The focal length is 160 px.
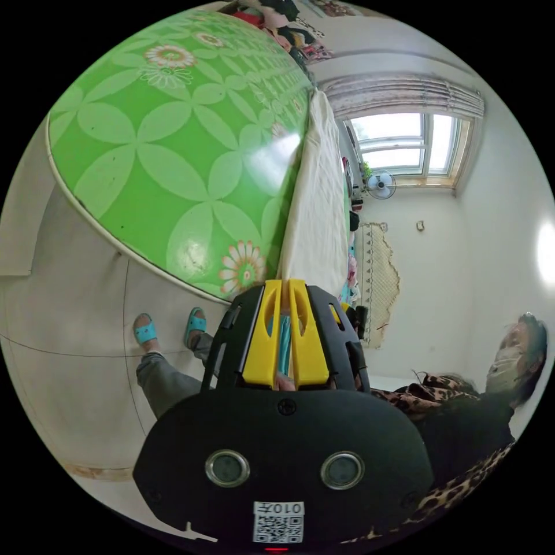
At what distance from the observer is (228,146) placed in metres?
0.131

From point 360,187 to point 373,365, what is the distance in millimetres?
3521

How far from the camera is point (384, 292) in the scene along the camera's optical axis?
8.674 ft

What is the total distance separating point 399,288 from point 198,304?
3.166m

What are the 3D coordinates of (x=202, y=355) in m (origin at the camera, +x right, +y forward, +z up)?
(-0.408, 0.756, -0.388)

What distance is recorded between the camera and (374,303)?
106.58 inches

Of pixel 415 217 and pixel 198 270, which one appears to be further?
pixel 415 217

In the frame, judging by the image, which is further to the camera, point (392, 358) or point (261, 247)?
point (392, 358)

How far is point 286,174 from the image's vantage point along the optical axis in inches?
8.95

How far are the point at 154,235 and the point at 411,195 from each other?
13.226 ft

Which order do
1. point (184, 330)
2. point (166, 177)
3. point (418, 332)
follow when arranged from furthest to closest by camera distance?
point (418, 332), point (184, 330), point (166, 177)

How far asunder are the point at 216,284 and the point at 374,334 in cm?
330.9

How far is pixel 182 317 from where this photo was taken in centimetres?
93.1

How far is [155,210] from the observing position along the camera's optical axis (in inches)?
3.40

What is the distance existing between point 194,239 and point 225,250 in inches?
1.31

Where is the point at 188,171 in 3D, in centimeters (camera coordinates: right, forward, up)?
(-7.4, 10.2, 9.1)

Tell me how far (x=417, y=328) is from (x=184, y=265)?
3602 millimetres

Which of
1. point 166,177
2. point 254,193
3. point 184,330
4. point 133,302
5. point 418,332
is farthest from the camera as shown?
point 418,332

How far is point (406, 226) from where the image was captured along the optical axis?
246.8cm

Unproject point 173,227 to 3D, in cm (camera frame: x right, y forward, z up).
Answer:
(-7.7, 10.1, 4.0)

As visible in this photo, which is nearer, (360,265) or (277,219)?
(277,219)

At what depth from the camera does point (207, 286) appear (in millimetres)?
130

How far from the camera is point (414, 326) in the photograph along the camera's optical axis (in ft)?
7.751
